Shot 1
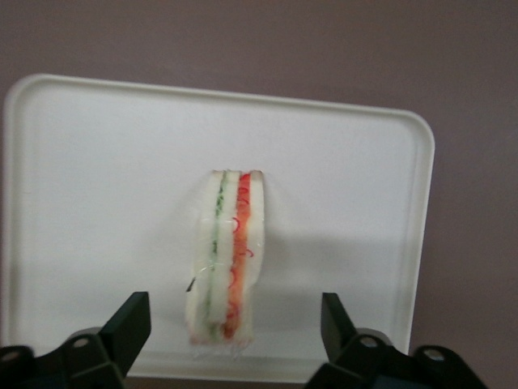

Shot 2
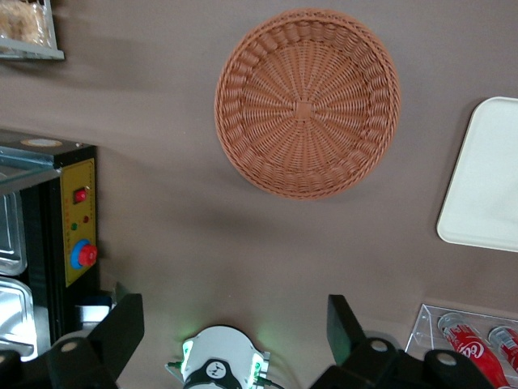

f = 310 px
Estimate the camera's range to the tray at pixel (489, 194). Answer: 56.2cm
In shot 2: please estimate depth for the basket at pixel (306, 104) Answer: 53.6cm
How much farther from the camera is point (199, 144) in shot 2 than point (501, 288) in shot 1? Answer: 28.5cm
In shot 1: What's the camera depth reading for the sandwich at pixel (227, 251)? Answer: 22.7cm
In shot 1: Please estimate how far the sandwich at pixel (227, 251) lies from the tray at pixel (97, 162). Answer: 14.6cm
